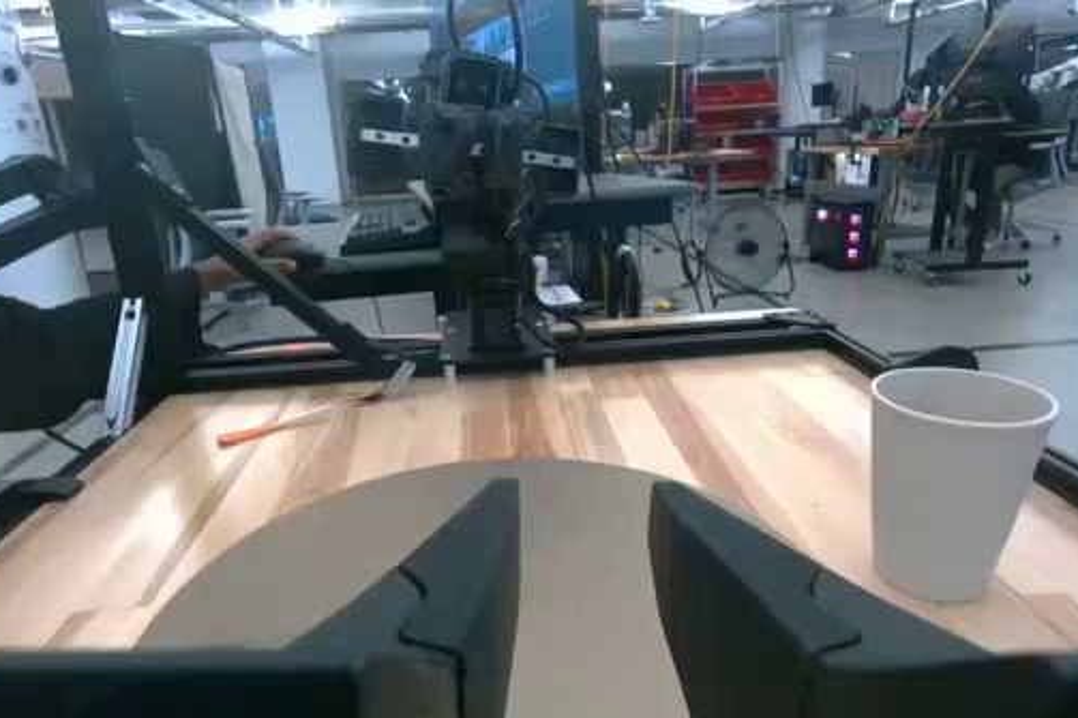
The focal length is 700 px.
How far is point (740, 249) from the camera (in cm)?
418.6
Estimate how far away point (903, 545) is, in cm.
37.2
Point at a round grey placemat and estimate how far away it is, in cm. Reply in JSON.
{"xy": [596, 716], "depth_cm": 30.6}
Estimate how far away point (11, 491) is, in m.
0.53
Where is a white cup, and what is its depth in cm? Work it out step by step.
Location: (935, 528)
Edge pixels: (965, 371), (965, 601)
Span in the image = 601 - 371 = 230 px
Actual span: about 12.3 cm
Depth = focal length * actual span / span in the image = 700 * 12.3 / 230 = 37.4 cm
